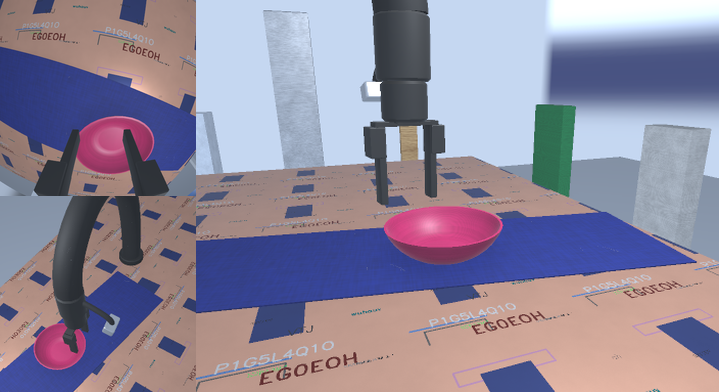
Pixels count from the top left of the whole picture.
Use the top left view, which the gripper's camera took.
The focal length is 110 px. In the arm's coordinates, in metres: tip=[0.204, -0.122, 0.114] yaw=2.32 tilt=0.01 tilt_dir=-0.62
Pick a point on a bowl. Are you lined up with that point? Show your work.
Bowl: at (109, 145)
Where the gripper would land: (101, 121)
Gap right in the image ≈ 0.017 m
Gap up in the image ≈ -0.072 m
Image right, in the arm's axes = (cos(yaw), sin(yaw)) = (cos(2.32), sin(2.32)) = (-0.681, 0.732)
Image up, in the arm's axes = (-sin(yaw), cos(yaw)) = (-0.732, -0.681)
Move = gap right × image right + gap up × image up = 0.017 × (-0.681, 0.732) + (-0.072) × (-0.732, -0.681) = (0.041, 0.061) m
New position = tip + move = (0.204, -0.122) + (0.041, 0.061) = (0.245, -0.061) m
Distance to move = √(0.041² + 0.061²) = 0.073 m
Lined up (within 0.02 m)? 0.073 ≥ 0.02, so no
